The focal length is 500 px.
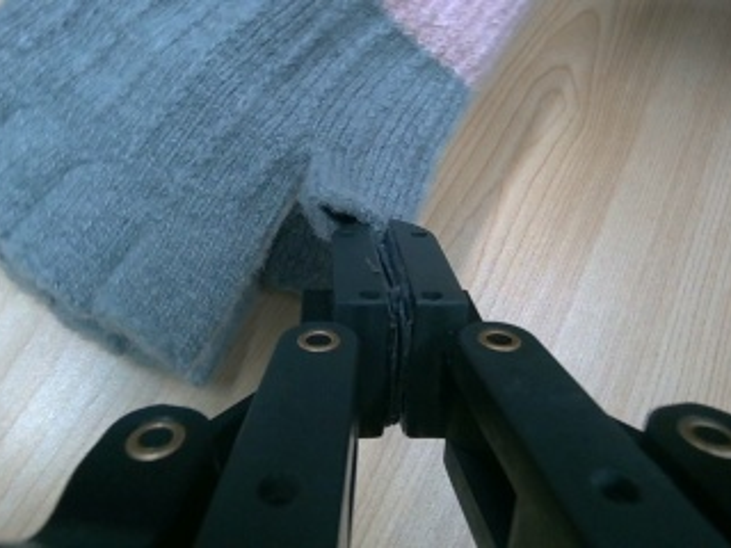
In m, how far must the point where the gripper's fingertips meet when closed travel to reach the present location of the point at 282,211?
0.032

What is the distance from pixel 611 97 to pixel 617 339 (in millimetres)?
99

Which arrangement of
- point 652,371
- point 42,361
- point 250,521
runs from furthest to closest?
point 652,371 → point 42,361 → point 250,521

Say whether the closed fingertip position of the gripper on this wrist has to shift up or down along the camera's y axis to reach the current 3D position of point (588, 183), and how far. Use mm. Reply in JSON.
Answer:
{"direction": "up", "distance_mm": 28}

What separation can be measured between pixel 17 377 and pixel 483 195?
0.157 meters

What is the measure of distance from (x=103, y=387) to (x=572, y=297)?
5.83 inches

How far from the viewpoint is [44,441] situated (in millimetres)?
130

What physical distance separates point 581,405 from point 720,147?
18.7cm

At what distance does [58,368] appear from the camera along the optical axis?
137 mm

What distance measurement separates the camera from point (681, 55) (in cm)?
21.3

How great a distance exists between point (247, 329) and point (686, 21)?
22.9cm

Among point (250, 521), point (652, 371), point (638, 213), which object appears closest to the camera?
point (250, 521)

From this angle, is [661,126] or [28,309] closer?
[28,309]

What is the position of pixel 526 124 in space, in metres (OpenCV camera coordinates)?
(0.061, -0.057, 0.190)

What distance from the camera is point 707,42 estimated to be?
0.218 meters

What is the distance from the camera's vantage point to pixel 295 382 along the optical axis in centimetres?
6.8

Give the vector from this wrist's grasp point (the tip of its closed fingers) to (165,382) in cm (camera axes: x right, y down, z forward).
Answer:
(-5.7, 3.5, 3.0)

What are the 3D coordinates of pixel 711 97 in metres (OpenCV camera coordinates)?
(0.141, -0.072, 0.207)

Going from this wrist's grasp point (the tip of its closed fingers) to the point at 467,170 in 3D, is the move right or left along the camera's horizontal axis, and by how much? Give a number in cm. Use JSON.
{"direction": "right", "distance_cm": 3.6}

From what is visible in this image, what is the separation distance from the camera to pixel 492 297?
16.4 centimetres

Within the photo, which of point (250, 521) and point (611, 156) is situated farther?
point (611, 156)

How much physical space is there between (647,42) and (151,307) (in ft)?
0.733

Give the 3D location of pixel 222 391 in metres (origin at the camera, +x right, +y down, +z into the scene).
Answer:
(-0.040, 0.033, 0.135)

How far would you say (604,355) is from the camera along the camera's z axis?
16.2cm

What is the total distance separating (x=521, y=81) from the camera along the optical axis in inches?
7.76

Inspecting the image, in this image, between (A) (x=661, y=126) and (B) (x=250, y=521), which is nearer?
(B) (x=250, y=521)

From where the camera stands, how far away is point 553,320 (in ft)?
0.538
